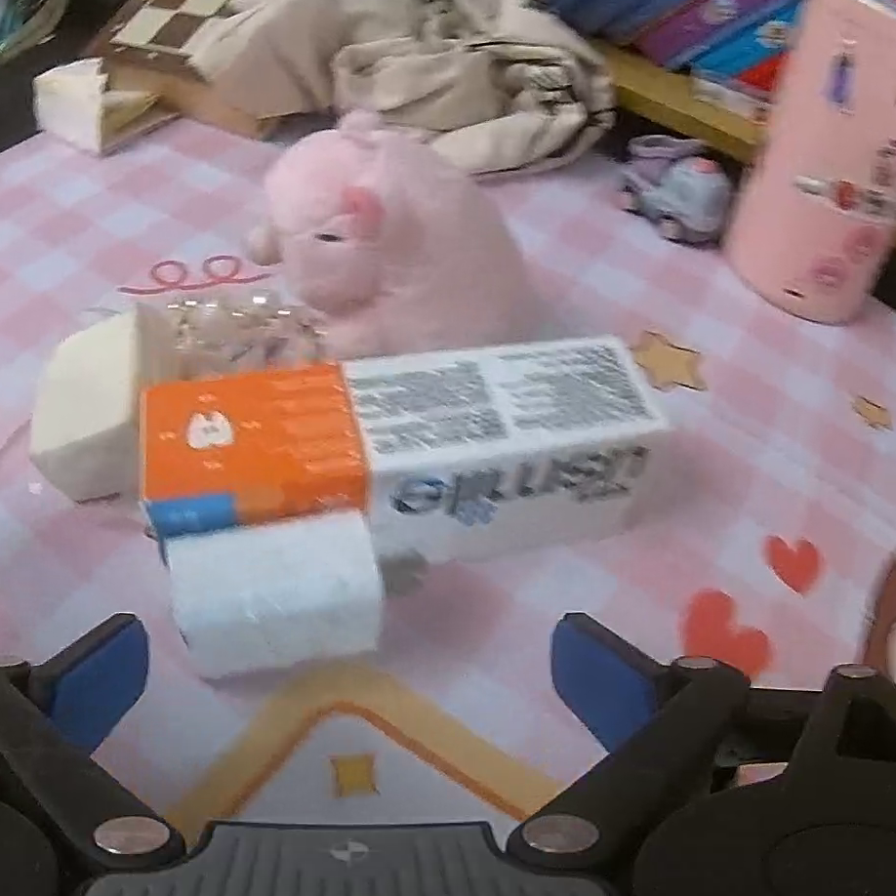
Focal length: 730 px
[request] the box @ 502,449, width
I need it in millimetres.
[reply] 56
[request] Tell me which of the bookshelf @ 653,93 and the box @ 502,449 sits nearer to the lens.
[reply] box
